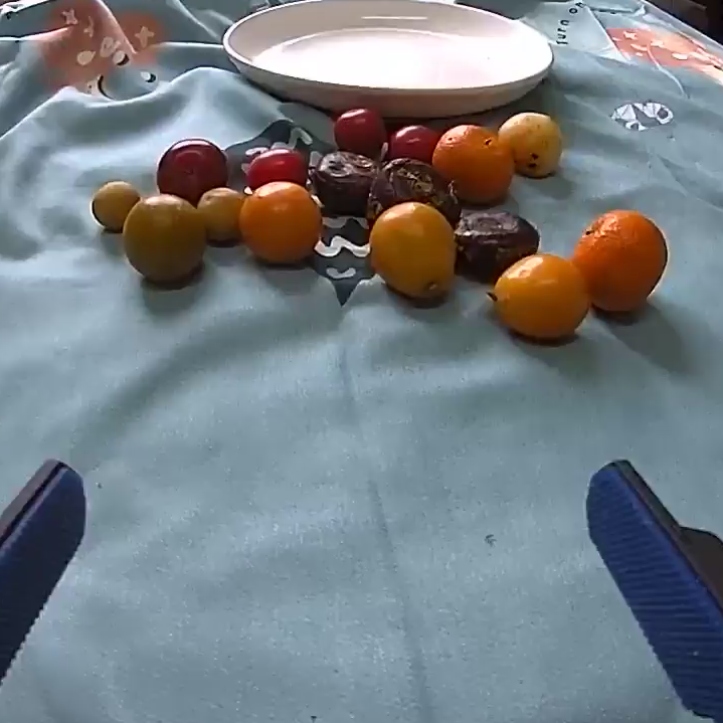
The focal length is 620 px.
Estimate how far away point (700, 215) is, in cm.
30.4
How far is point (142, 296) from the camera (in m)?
0.270
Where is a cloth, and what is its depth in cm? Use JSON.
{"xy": [335, 687], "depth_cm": 13.7}
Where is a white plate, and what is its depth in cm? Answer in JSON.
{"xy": [396, 55], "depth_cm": 48.8}
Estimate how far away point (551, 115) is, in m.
0.409
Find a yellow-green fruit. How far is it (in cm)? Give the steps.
Position in the image: (162, 228)
Opposite edges: (163, 194), (163, 283)
Size in the image = 283 - 194 = 89 px
True size ≈ 4.0 cm
Depth = focal length * true size / size in the image = 620 * 4.0 / 89 = 27.9 cm
